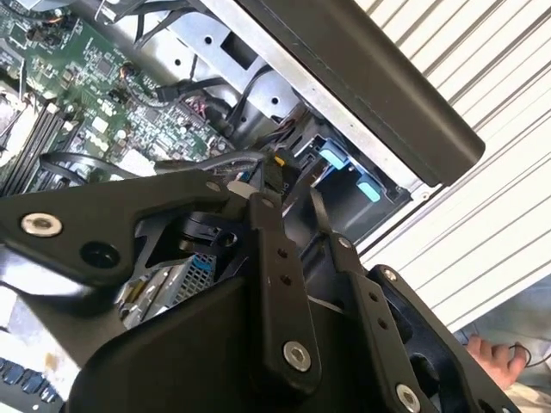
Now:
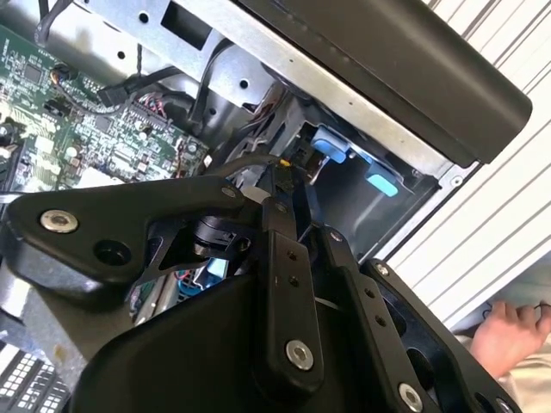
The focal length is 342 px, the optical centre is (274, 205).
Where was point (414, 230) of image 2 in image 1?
[389, 230]
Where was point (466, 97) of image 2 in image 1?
[435, 134]
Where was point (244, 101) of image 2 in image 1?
[273, 113]
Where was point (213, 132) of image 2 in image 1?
[241, 136]
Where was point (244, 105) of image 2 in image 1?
[273, 117]
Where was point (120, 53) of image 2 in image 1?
[177, 61]
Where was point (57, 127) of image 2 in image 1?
[113, 112]
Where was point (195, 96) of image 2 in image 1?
[233, 104]
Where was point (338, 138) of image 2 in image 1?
[340, 151]
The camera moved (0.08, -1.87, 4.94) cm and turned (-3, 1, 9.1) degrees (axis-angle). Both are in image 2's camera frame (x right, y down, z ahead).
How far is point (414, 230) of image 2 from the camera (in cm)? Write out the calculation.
In image 1: (389, 230)
Lens distortion: small
With the camera's turn undone = (389, 230) rotated by (3, -1, -9.1) degrees = (383, 194)
Disparity in y = 194 - 230 = -36 px
Pixels from centre = 194 - 205 = -11 px
Depth = (focal length * move down - pixels from centre * move ahead) / disparity = (342 * (-1.87) - (-11) * 4.94) / (-36) = (-639.54 - (-54.34)) / (-36) = -585.2 / (-36) = 16.3 cm
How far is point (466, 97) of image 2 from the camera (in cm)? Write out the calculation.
In image 1: (435, 134)
Lens distortion: small
With the camera's turn undone = (435, 134) rotated by (3, -1, -9.1) degrees = (415, 91)
Disparity in x = 415 - 466 = -51 px
Pixels from centre = 415 - 274 = 141 px
Depth = (focal length * move right - pixels from centre * move ahead) / disparity = (342 * 0.08 - 141 * 4.94) / (-51) = (27.36 - 696.54) / (-51) = -669.18 / (-51) = 13.1 cm
